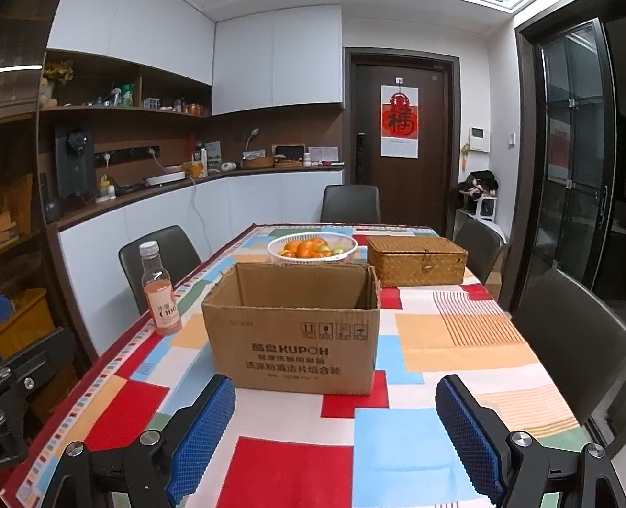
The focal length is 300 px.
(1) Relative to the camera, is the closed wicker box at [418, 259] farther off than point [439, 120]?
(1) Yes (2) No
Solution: (2) No
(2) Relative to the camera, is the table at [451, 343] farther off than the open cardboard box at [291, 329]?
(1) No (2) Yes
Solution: (2) Yes
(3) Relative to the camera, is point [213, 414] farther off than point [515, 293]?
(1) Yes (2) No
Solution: (2) No
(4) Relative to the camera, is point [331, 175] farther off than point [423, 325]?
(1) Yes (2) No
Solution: (1) Yes
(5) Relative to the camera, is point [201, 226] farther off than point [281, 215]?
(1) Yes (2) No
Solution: (2) No
